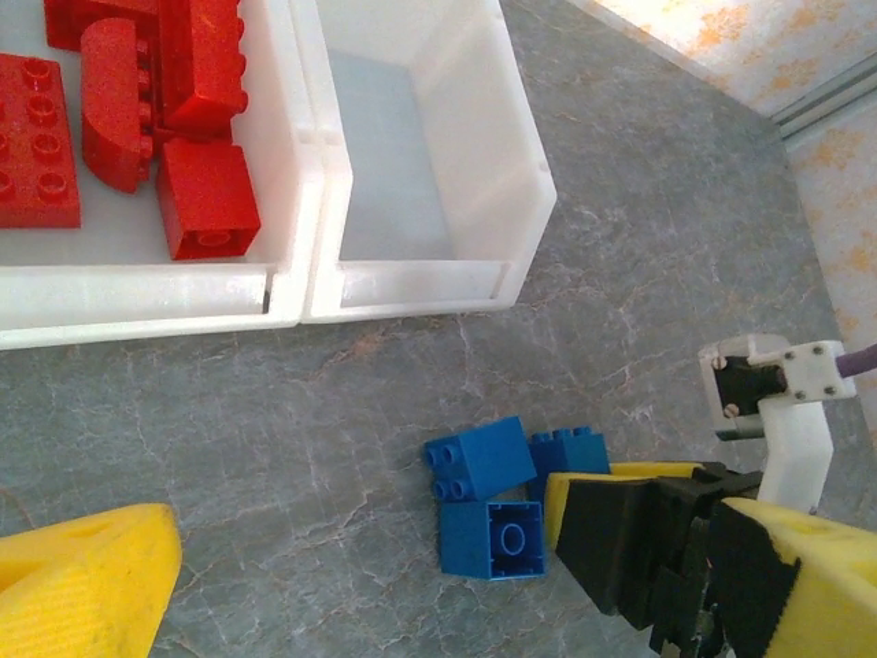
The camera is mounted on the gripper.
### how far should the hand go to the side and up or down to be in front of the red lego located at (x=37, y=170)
150 mm left, 39 mm up

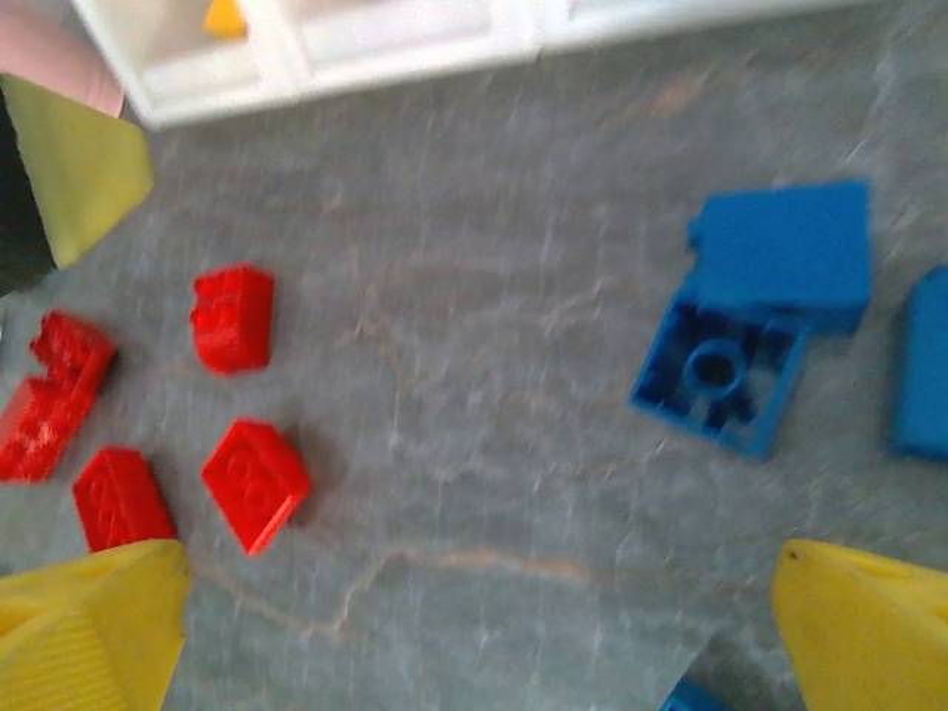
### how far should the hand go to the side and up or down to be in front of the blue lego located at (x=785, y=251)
77 mm right, 31 mm up

